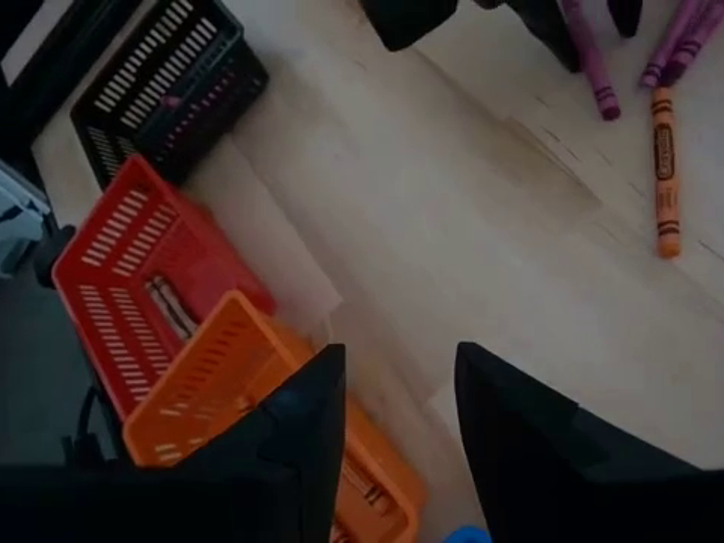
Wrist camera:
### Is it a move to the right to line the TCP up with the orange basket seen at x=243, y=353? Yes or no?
No

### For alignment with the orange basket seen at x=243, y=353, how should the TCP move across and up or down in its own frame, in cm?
7.8 cm to the left, 9.4 cm down

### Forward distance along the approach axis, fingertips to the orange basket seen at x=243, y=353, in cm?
16.6 cm

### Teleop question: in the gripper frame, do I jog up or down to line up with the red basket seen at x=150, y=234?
Down

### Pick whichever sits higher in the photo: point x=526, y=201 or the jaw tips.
Point x=526, y=201

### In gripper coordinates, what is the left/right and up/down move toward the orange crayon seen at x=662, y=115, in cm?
13.7 cm to the right, 4.5 cm up

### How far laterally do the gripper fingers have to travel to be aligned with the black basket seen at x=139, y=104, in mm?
199 mm to the left

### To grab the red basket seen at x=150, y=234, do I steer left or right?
Left

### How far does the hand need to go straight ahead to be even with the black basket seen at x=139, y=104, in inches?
13.9 in

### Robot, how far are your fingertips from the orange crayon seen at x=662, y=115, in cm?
20.9 cm

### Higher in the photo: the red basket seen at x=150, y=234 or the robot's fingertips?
The red basket seen at x=150, y=234

